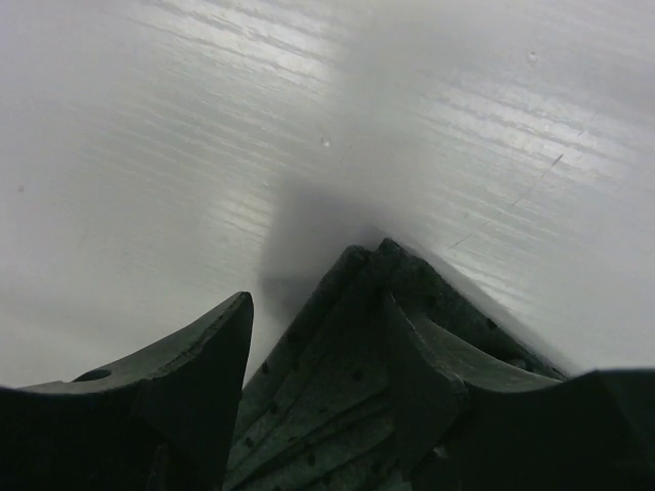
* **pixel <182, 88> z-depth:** 0.132 m
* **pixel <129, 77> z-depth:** 0.132 m
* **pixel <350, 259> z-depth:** 0.147 m
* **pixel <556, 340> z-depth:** 0.155 m
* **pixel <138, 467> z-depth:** 0.065 m
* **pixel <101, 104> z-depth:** 0.135 m
